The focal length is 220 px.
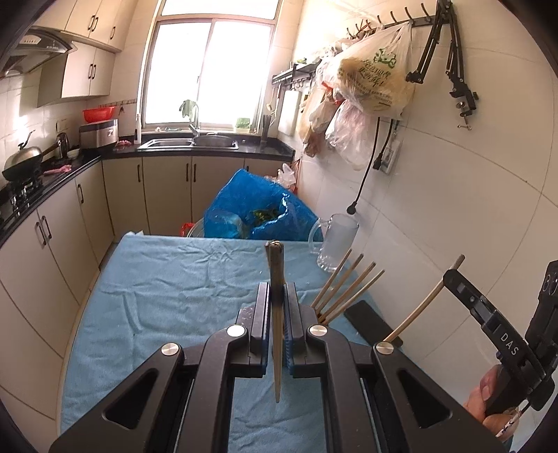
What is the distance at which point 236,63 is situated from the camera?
4.819 feet

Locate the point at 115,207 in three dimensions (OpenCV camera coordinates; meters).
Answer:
(-1.266, -0.201, 1.325)

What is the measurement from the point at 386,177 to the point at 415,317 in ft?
1.86

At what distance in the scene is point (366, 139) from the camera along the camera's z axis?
0.66 m

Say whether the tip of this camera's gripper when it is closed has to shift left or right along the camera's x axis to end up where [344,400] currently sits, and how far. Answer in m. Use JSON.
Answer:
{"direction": "right", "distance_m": 0.019}

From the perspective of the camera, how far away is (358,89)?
18.25 inches

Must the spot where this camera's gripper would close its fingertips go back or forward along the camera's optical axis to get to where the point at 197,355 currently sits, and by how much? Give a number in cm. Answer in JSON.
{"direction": "back", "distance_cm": 6.4}

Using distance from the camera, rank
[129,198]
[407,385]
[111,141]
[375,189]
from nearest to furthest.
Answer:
[407,385]
[375,189]
[111,141]
[129,198]

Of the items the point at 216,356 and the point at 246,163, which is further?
the point at 246,163

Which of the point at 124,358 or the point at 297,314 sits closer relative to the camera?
the point at 297,314

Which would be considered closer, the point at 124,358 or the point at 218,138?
the point at 124,358

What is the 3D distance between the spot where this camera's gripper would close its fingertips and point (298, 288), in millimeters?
402

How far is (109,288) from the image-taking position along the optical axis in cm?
37.4

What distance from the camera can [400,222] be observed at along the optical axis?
0.57 meters

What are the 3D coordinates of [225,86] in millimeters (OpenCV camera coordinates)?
(-473, -1336, 1585)

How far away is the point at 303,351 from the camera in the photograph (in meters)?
0.07

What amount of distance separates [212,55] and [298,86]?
3.011ft

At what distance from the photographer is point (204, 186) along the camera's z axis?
1.43 meters

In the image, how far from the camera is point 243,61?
4.830 ft

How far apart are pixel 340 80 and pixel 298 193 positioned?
0.90 metres

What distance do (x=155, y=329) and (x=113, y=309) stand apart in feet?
0.37

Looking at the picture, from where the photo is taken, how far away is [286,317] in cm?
8.9

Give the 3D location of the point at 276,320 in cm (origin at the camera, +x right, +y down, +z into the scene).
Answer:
(0.0, 4.8, 11.1)

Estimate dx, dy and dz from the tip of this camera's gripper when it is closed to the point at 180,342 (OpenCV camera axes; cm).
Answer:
(-18.0, 16.9, 20.3)

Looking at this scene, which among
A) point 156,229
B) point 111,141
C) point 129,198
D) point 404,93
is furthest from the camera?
point 156,229

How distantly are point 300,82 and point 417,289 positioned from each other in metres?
1.47

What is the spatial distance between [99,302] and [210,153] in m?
1.21
